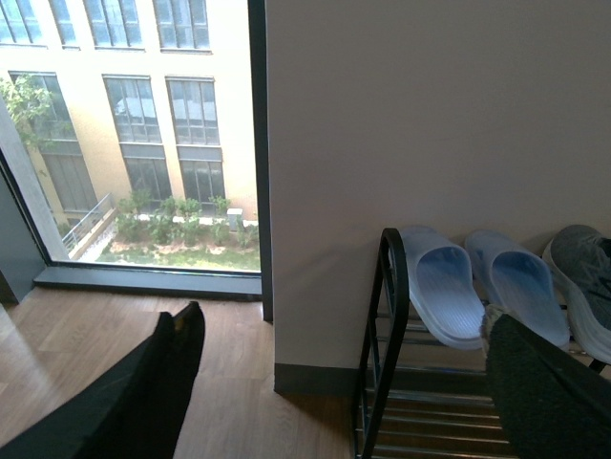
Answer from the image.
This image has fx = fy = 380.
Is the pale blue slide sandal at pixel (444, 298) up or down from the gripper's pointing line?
It's down in the gripper's frame.
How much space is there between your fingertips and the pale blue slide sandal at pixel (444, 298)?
About 0.40 meters straight-line.
